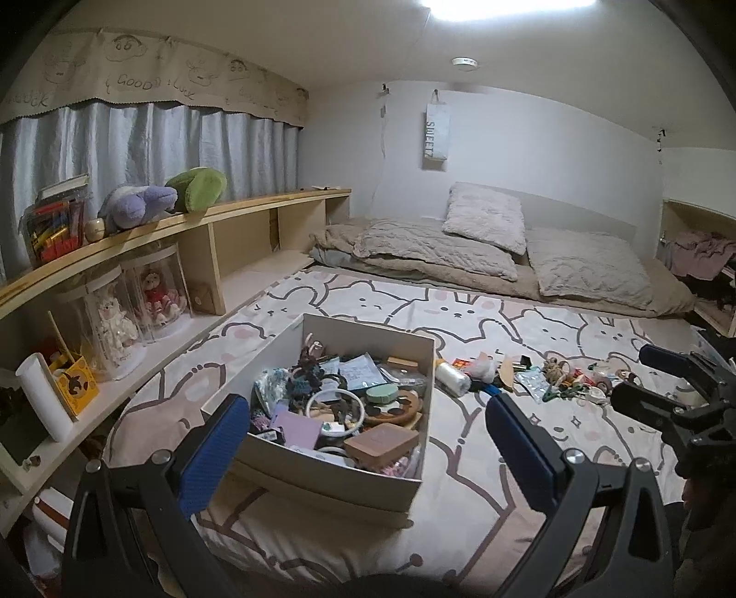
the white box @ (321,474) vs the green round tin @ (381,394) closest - The white box
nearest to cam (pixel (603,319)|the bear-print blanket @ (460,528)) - The bear-print blanket @ (460,528)
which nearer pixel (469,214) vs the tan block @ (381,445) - The tan block @ (381,445)
